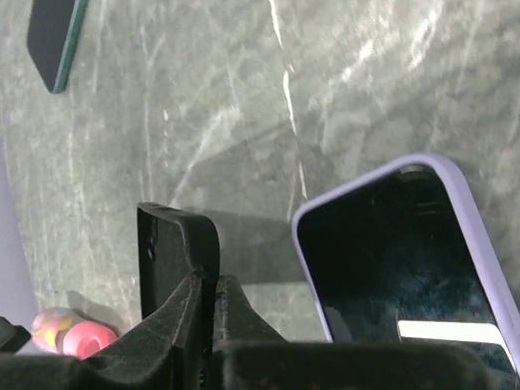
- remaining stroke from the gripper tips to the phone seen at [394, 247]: 1.5 cm
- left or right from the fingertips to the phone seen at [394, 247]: right
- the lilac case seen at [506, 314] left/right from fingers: right 9.1 cm
